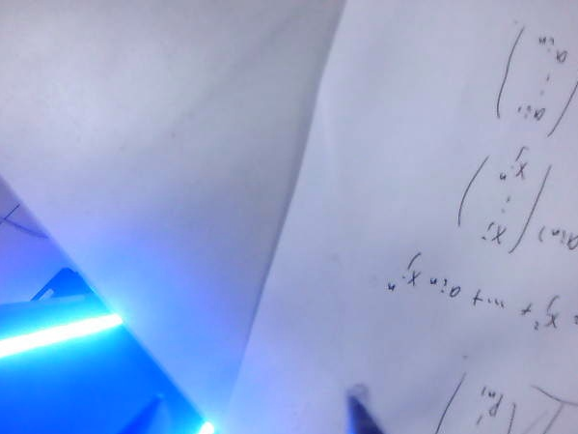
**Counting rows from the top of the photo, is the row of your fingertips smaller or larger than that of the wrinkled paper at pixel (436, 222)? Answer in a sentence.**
The row number is larger for the fingertips.

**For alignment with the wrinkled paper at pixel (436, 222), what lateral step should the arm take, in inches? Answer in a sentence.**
The lateral move that lines the hand up with the wrinkled paper at pixel (436, 222) is 2.1 inches to the right.

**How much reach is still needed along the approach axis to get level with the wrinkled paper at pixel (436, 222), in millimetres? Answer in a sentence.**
For the fingertips to be even with the wrinkled paper at pixel (436, 222), the arm must advance 63 millimetres.

